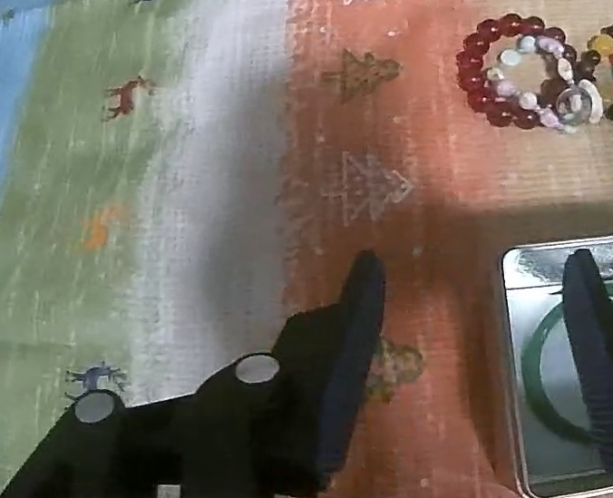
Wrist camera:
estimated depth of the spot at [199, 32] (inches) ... 12.4
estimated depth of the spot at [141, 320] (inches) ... 10.5
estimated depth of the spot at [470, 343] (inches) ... 9.2
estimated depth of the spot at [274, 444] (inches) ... 3.0
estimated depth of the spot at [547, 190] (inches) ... 9.9
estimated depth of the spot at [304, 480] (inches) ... 2.9
